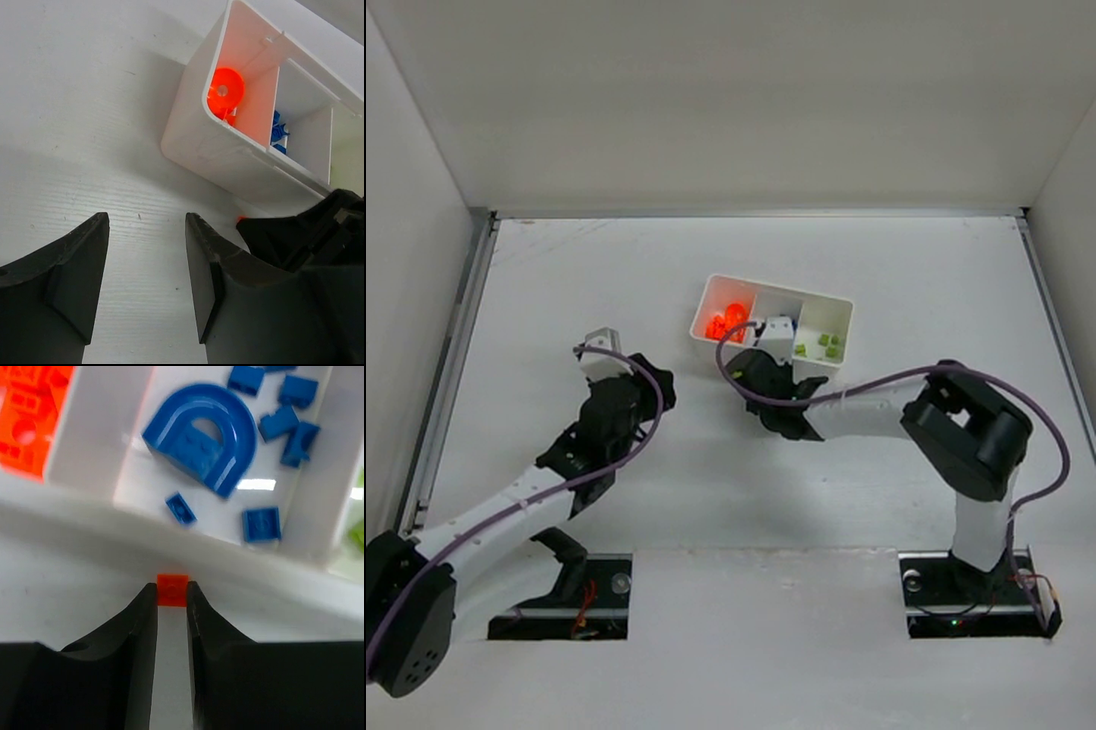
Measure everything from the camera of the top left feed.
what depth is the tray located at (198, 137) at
9.4 inches

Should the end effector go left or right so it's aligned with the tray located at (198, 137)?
right

